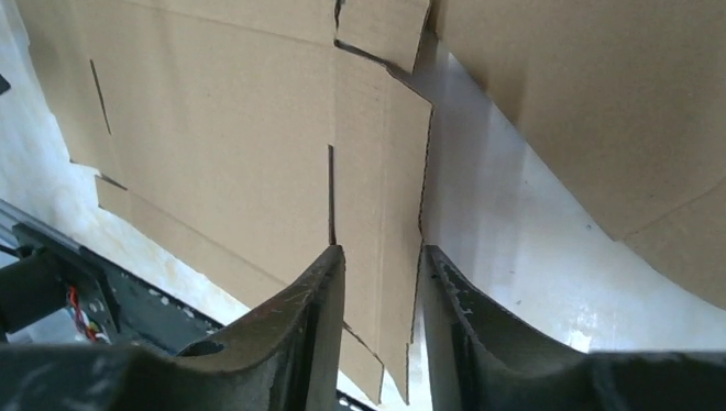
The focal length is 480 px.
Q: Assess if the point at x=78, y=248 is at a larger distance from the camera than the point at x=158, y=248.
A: yes
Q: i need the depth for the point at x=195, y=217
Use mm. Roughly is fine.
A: about 300 millimeters
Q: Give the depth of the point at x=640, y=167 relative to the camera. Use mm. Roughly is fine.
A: about 125 millimeters
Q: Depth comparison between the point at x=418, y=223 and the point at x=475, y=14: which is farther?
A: the point at x=418, y=223
